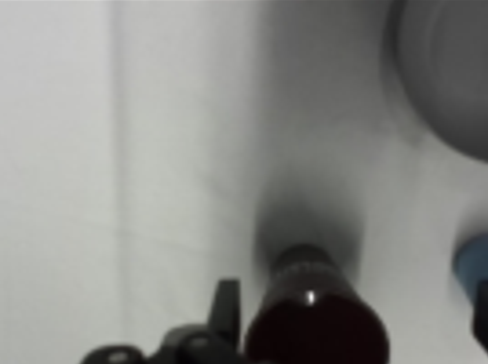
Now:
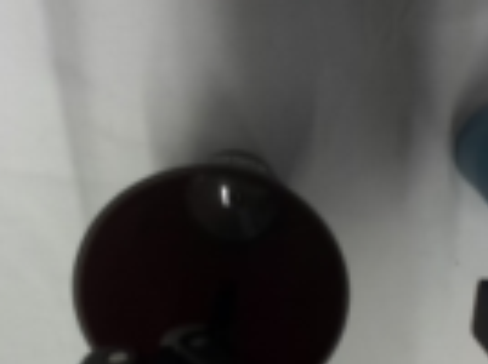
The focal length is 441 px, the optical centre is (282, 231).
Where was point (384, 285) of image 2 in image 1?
[395, 346]
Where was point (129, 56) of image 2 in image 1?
[256, 180]
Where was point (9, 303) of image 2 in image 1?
[137, 322]
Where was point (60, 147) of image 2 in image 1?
[198, 227]
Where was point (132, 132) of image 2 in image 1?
[247, 225]
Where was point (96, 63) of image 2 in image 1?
[234, 181]
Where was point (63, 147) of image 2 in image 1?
[200, 228]
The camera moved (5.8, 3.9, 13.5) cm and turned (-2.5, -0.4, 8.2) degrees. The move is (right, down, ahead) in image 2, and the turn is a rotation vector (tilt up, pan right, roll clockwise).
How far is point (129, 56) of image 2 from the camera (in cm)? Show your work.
In image 1: (256, 180)
Lens distortion: small
Corrected for the turn = (256, 180) rotated by (2.5, 0.4, -8.2) degrees = (251, 165)
Disparity in x = 251 - 129 = 122 px
Pixels from centre = 251 - 282 = -31 px
Depth = (focal length · move right - pixels from centre · move ahead) / disparity = (441 · 5.8 - (-31) · 13.5) / 122 = (2557.8 - (-418.5)) / 122 = 2976.3 / 122 = 24.4 cm
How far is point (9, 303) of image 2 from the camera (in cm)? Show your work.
In image 1: (137, 322)
Lens distortion: small
Corrected for the turn = (137, 322) rotated by (2.5, 0.4, -8.2) degrees = (155, 321)
Disparity in x = 155 - 9 = 146 px
Pixels from centre = 155 - 282 = -127 px
Depth = (focal length · move right - pixels from centre · move ahead) / disparity = (441 · 5.8 - (-127) · 13.5) / 146 = (2557.8 - (-1714.5)) / 146 = 4272.3 / 146 = 29.3 cm
